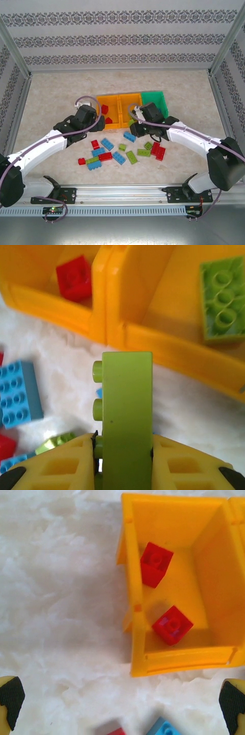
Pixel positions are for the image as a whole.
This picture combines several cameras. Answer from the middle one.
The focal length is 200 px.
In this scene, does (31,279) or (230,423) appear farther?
(31,279)

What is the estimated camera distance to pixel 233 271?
160mm

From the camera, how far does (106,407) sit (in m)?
0.078

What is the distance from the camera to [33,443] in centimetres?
20.7

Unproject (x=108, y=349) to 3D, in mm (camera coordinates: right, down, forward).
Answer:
(-13, -17, 200)

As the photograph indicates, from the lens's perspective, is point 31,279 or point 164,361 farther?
point 31,279

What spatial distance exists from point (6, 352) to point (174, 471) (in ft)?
0.758

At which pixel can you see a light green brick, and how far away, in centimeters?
[127, 408], 7.8 centimeters

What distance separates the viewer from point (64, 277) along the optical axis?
0.198 m

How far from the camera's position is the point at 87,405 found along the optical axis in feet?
0.648

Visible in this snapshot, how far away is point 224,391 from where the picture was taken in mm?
142

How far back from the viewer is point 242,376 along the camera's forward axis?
0.427 ft

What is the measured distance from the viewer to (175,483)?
0.183 feet

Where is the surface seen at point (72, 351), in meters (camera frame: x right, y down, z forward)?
(-0.052, -0.017, 0.210)

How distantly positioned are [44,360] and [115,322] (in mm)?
110

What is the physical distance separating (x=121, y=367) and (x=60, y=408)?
5.76 inches

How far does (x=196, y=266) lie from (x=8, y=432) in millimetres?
256

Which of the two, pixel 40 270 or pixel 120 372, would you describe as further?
pixel 40 270
